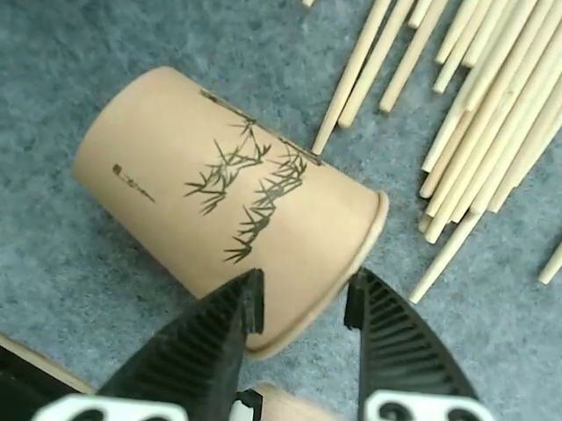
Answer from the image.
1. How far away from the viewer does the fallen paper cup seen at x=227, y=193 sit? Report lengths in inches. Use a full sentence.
From the viewpoint of this photo, the fallen paper cup seen at x=227, y=193 is 5.2 inches away.
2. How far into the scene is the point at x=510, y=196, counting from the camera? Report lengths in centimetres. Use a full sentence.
The point at x=510, y=196 has a depth from the camera of 17.6 centimetres.
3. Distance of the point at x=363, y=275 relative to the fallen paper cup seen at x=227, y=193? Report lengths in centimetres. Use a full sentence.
The fallen paper cup seen at x=227, y=193 and the point at x=363, y=275 sit about 5.2 centimetres from each other.
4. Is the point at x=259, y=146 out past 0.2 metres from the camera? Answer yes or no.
No
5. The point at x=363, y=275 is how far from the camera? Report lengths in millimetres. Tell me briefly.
The depth of the point at x=363, y=275 is 128 millimetres.
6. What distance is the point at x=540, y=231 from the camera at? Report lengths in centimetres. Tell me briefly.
The point at x=540, y=231 sits 18.0 centimetres from the camera.
